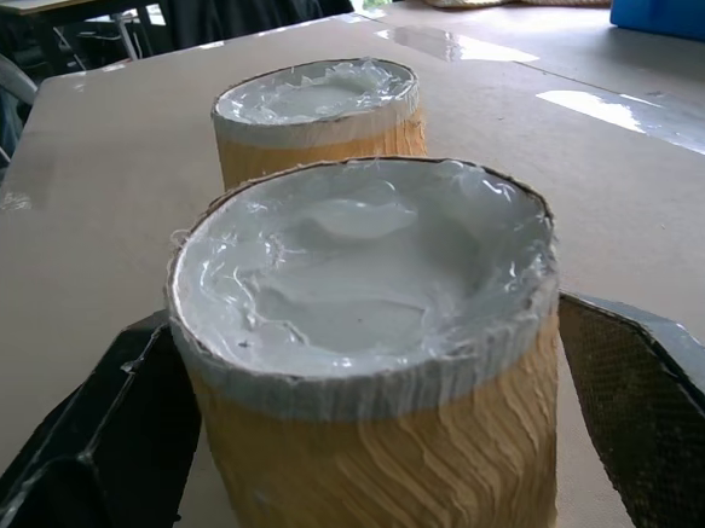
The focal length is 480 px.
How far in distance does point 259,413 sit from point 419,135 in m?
0.091

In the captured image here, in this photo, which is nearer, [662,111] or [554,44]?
[662,111]

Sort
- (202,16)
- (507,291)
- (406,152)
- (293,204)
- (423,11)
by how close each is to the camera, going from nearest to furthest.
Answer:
(507,291), (293,204), (406,152), (423,11), (202,16)

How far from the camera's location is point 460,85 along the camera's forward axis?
1.170 ft

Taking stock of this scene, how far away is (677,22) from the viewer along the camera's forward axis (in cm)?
38.1

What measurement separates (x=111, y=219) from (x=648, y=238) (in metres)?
0.255

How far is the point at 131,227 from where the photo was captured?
242mm

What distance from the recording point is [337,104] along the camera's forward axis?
0.396 feet

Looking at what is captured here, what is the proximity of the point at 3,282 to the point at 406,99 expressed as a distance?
0.689ft

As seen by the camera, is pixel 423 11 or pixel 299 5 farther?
pixel 299 5

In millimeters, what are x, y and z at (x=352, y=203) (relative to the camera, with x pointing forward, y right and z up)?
(83, 0, 11)

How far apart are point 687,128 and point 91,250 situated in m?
0.320

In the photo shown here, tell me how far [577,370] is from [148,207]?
23.6cm

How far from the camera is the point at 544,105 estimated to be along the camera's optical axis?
1.009 feet

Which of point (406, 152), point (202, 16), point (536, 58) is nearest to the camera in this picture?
point (406, 152)

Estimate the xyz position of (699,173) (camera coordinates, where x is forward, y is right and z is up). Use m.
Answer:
(0.222, 0.161, 0.042)

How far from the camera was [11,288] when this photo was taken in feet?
0.694

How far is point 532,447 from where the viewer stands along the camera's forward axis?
6.3cm

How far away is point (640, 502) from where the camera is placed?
0.231ft

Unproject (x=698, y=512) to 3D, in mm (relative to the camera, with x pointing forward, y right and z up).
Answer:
(60, 43, -31)

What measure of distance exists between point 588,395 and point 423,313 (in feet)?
0.135

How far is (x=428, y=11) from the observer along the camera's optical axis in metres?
0.592
